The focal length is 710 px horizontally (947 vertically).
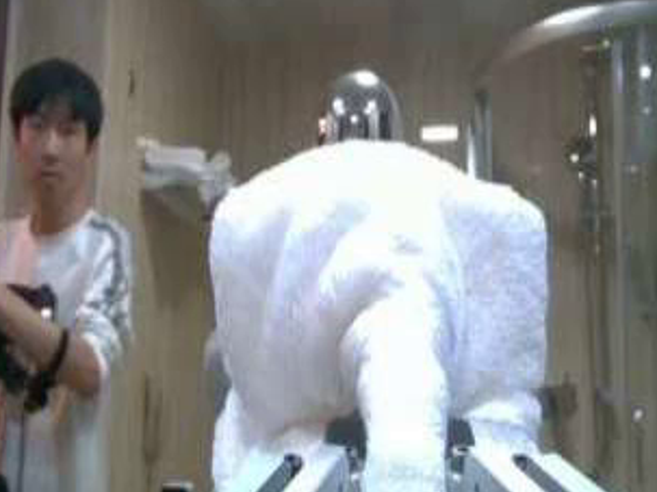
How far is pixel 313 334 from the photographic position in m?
0.216

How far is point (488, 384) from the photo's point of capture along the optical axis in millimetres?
232

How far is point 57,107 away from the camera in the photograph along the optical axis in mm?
1555

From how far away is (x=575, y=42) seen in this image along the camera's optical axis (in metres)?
2.133

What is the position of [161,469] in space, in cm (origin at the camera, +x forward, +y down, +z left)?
(249.3, 58.0, 58.1)

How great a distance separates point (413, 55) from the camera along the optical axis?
296.3cm

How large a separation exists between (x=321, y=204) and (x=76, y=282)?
148.2 centimetres

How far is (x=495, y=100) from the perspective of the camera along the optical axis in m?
2.537

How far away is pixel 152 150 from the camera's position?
88.87 inches

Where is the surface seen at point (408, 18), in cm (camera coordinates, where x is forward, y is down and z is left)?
(288.1, -71.8, -33.6)

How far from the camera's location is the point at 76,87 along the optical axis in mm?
1595

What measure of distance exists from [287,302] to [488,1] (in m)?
2.720

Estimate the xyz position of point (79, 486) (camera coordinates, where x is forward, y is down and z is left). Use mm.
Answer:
(1567, 392, 544)

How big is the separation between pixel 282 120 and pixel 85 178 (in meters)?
1.438

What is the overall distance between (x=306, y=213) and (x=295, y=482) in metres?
0.076

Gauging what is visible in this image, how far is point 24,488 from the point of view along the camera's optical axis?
154.4 centimetres
